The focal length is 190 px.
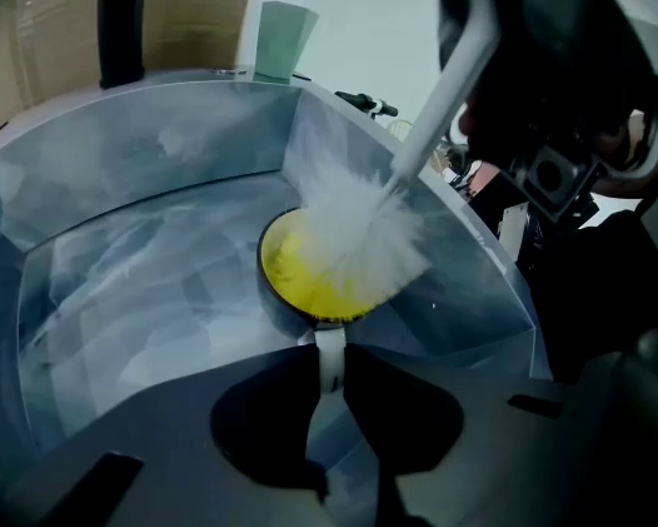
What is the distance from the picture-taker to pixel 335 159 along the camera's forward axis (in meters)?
0.190

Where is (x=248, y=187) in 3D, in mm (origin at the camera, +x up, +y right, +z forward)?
(106, -114, 240)

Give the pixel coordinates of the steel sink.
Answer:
(116, 255)

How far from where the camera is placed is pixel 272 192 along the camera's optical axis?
0.249 m

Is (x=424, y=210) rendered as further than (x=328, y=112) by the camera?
No

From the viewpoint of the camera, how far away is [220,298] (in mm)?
163

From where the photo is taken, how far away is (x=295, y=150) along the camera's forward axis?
23.4cm

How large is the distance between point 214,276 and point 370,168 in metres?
0.186

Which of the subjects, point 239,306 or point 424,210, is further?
point 239,306

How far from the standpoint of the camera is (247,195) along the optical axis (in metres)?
0.232

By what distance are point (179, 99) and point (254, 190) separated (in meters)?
0.144

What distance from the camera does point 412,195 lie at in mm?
146

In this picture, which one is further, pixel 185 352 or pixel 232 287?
pixel 232 287

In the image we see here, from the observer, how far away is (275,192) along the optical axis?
0.251 metres

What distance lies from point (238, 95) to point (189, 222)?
0.504 feet

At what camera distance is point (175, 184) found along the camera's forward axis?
190 millimetres

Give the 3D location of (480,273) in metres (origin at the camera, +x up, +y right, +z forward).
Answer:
(-0.010, 0.120, 0.126)

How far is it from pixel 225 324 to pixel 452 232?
20.7 cm

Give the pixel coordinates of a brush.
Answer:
(359, 223)
